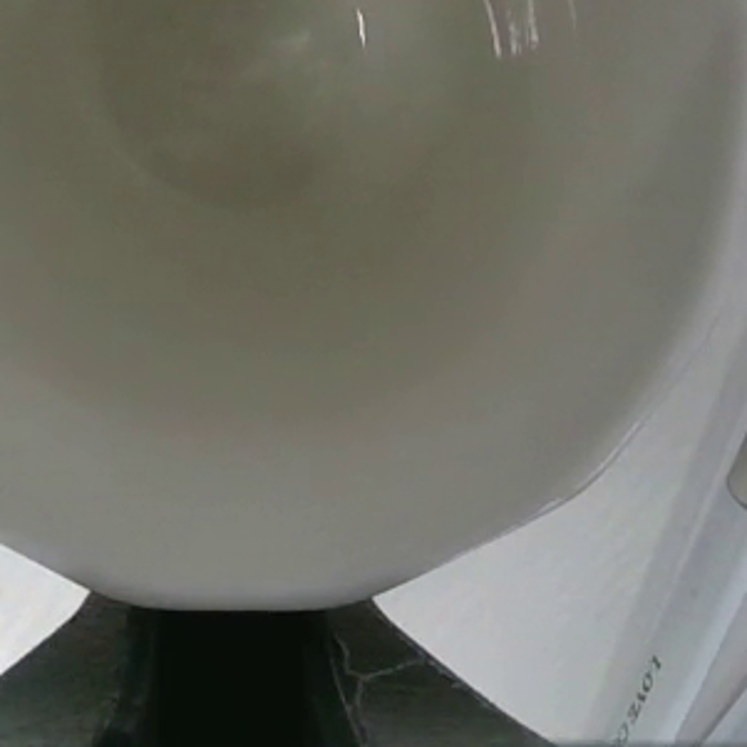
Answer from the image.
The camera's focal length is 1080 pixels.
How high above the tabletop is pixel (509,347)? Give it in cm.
Measured up from the tabletop, pixel (509,347) is at 12.2cm.
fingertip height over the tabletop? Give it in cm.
To bring its tips level with the tabletop, the hand must descend 7.8cm.
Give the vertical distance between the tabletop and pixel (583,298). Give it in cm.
Pixel (583,298) is 12.2cm above the tabletop.
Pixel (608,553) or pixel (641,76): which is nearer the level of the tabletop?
Of pixel (608,553) and pixel (641,76), pixel (608,553) is lower.
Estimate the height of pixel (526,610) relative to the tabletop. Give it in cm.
Relative to the tabletop, the height of pixel (526,610) is 0.0cm.
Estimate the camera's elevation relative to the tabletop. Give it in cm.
The camera is 20.6cm above the tabletop.
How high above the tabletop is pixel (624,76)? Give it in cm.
Pixel (624,76) is 11.9cm above the tabletop.
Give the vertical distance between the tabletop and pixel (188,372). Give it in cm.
Pixel (188,372) is 11.6cm above the tabletop.
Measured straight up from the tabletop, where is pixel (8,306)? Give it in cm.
Measured up from the tabletop, pixel (8,306) is at 11.5cm.
